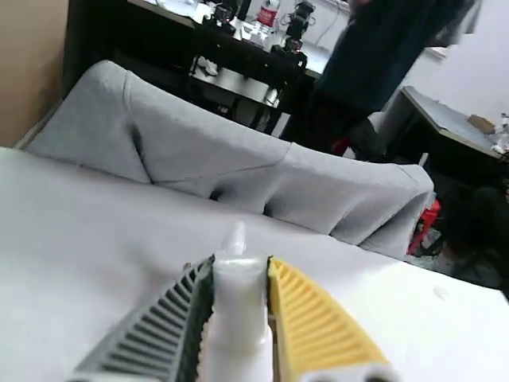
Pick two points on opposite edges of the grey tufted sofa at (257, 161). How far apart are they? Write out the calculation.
True span ≈ 49.2 cm
Edge pixels: (62, 105), (422, 209)
Span in pixels = √((422 - 62)² + (209 - 105)²) = 375 px
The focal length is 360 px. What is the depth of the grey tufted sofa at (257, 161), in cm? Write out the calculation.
Distance = focal length × true span / span in pixels = 360 × 49.2 / 375 = 47.2 cm
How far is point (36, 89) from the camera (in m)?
1.266
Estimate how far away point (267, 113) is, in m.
1.453
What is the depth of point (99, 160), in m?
0.477
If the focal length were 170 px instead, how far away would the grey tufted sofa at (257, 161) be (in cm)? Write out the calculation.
Distance = focal length × true span / span in pixels = 170 × 49.2 / 375 = 22.3 cm
